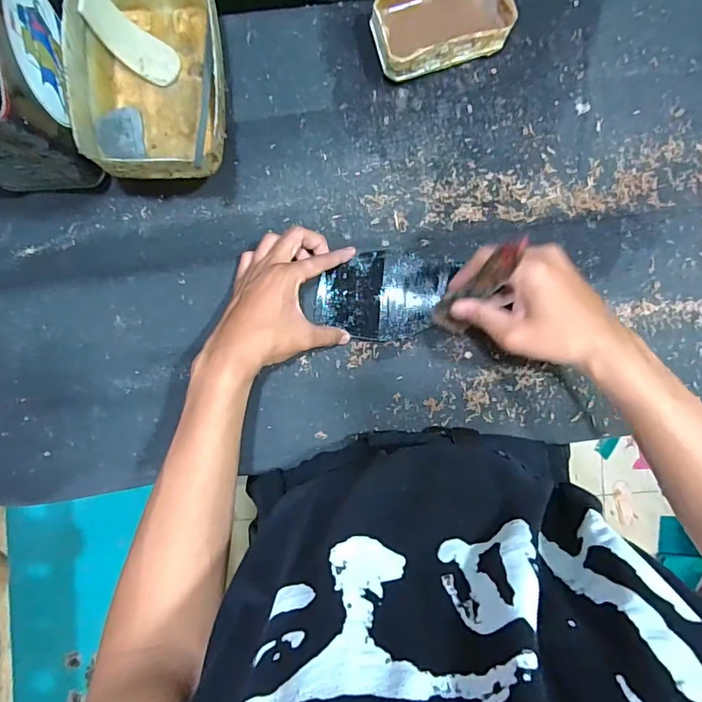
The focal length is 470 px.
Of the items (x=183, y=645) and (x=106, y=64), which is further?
(x=106, y=64)

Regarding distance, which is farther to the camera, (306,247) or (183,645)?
(306,247)

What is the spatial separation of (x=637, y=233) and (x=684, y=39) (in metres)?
0.196

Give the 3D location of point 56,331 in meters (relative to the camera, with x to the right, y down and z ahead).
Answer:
(-0.299, -0.019, 0.475)

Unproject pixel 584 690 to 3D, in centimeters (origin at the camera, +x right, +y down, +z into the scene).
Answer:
(8.9, 13.0, 18.0)

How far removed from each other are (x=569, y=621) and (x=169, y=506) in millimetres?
280

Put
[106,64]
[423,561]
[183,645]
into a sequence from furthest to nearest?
[106,64] > [183,645] > [423,561]

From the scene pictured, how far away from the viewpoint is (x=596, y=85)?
48.7 centimetres

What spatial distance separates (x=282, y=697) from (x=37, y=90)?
0.428 metres

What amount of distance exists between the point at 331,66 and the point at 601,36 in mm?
272

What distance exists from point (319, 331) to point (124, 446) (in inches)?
9.36

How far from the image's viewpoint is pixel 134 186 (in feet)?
1.623

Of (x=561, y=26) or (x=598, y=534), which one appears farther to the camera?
(x=561, y=26)

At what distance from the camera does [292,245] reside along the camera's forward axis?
444 mm

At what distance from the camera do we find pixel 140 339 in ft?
1.572

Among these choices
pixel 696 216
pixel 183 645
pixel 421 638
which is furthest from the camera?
pixel 696 216

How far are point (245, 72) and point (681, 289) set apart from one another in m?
0.497

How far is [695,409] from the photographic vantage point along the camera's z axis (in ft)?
1.153

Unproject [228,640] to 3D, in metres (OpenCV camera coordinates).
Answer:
(-0.074, 0.175, 0.281)

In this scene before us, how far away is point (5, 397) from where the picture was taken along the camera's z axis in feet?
1.540

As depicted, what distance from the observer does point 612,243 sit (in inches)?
19.40

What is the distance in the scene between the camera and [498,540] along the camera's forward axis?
0.272 m

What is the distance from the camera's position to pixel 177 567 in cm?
34.3
